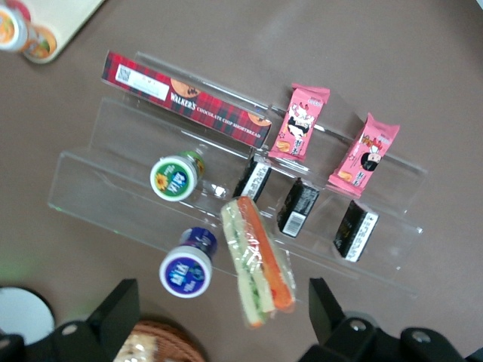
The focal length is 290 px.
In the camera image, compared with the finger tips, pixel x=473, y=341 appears lower.
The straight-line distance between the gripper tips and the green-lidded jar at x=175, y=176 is 21.9 centimetres.
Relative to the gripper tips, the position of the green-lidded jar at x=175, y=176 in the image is higher.
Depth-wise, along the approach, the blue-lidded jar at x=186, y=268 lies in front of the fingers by 14.9 centimetres.
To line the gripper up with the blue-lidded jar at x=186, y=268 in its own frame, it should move 5.3 centimetres to the left and 5.9 centimetres down.
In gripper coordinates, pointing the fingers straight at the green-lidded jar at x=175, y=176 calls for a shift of 7.5 centimetres to the left and 3.3 centimetres up.
